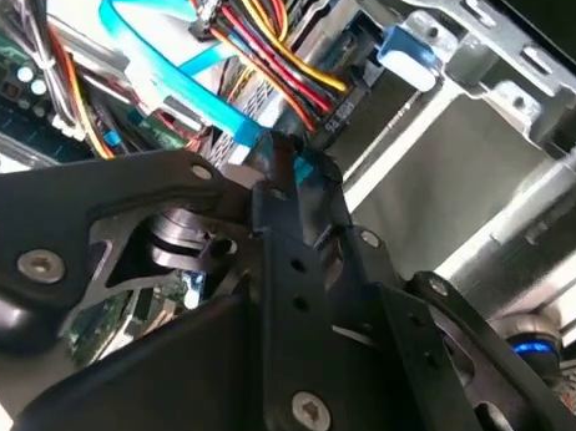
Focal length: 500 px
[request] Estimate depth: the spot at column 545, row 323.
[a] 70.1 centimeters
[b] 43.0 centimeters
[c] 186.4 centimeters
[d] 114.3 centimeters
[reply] [b] 43.0 centimeters
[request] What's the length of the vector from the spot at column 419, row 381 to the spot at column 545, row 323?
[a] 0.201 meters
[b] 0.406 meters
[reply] [b] 0.406 meters
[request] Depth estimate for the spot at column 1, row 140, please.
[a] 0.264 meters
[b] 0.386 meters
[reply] [a] 0.264 meters
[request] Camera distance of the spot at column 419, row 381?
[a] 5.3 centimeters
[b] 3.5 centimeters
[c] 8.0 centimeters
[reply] [c] 8.0 centimeters
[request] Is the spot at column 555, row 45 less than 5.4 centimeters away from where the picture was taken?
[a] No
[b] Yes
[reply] [a] No
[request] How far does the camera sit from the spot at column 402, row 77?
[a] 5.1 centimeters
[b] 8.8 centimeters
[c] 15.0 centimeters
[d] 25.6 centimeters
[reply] [c] 15.0 centimeters
